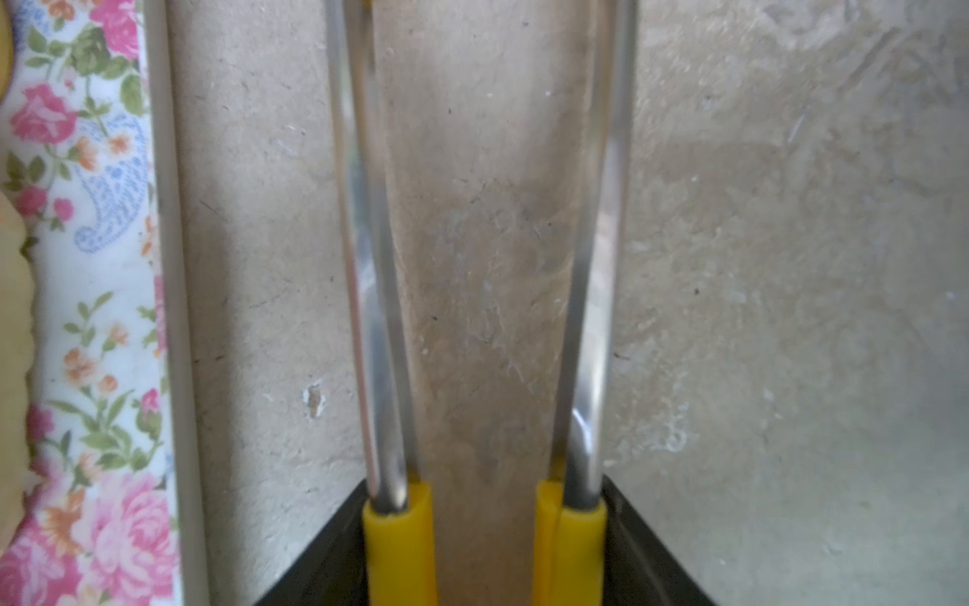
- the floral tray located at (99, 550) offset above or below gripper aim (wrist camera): 1.3cm down
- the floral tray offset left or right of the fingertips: 10.8cm left
